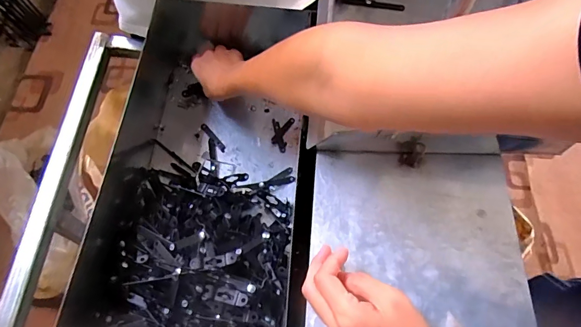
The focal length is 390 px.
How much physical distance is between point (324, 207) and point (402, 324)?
137mm

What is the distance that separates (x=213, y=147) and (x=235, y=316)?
246 millimetres

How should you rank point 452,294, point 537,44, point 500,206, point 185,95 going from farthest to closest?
point 185,95, point 500,206, point 452,294, point 537,44

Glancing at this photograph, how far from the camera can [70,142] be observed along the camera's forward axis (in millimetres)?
562

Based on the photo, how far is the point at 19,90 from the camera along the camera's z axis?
1.52 metres

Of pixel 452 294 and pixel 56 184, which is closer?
pixel 452 294

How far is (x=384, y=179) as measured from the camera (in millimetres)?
413

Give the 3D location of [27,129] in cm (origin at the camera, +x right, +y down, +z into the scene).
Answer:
(-97.5, -12.7, 146.2)

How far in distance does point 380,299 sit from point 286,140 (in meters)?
0.30

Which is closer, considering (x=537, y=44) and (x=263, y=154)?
(x=537, y=44)

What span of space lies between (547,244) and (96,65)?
137.8 centimetres

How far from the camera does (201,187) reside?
0.47 metres

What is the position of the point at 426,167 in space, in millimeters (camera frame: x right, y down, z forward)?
(145, 5, 420)

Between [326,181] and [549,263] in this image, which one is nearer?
[326,181]

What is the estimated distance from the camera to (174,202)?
0.46 meters

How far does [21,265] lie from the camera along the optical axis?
1.578 feet

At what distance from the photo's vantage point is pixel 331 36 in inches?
11.51

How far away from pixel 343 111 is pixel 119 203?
1.085ft

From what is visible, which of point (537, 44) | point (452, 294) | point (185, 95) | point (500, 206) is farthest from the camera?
point (185, 95)

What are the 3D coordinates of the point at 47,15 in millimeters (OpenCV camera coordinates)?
(-1068, -651, 1732)

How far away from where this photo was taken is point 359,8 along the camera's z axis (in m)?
0.51

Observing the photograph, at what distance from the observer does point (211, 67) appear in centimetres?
49.9

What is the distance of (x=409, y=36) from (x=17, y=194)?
1021 mm
